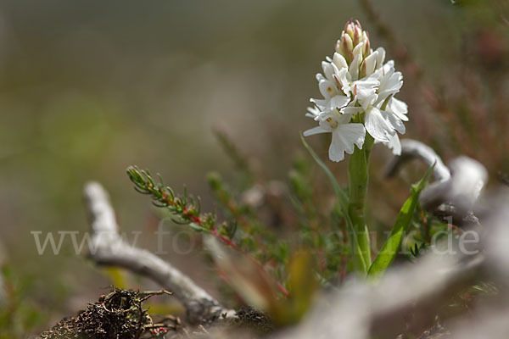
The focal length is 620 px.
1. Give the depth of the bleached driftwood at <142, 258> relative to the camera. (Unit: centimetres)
Somewhere near 27.8 cm.
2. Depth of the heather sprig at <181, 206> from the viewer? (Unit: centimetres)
Roughly 24.5 cm.
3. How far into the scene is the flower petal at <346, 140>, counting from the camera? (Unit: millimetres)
Estimated at 226 mm.
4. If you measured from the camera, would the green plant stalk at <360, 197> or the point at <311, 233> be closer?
The green plant stalk at <360, 197>, by the look of it.
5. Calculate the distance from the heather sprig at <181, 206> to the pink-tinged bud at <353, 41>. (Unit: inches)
3.6 in
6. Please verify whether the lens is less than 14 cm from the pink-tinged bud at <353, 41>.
No
